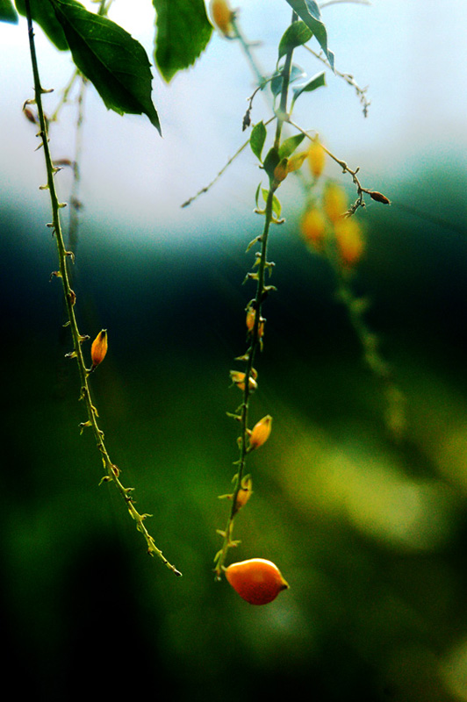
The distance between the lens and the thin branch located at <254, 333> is 11 cm.
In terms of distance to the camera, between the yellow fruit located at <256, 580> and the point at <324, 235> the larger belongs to the point at <324, 235>.
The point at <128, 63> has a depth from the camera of 11 cm.
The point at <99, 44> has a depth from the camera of 11 cm.
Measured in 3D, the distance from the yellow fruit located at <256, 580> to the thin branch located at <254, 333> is 5 cm.
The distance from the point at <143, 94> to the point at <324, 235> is 8 cm.
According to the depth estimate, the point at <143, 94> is 11 cm from the camera.
